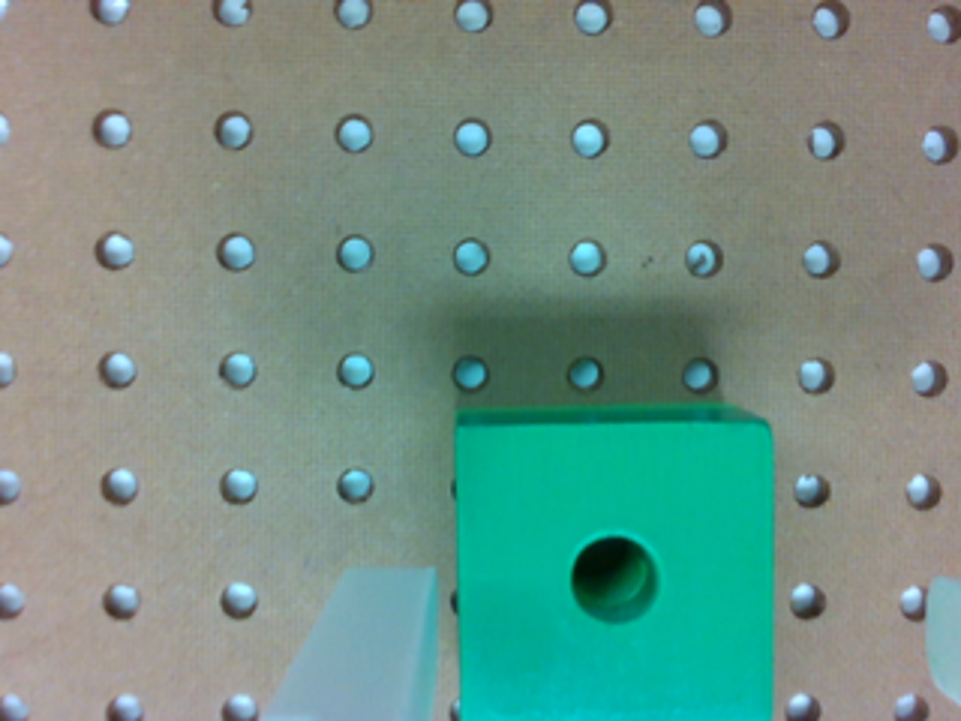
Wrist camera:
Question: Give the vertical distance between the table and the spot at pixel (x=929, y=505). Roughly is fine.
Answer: 0 inches.

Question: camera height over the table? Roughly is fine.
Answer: 8 inches.

